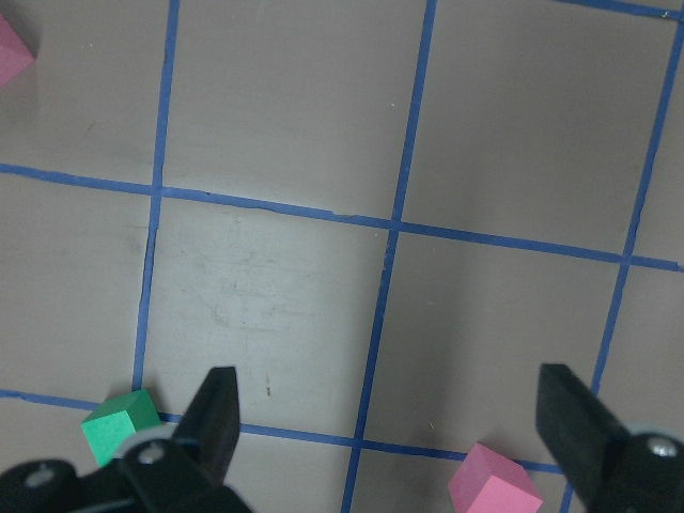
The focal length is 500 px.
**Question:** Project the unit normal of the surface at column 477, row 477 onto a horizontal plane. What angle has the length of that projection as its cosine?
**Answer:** About 0°

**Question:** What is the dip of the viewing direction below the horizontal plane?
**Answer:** About 81°

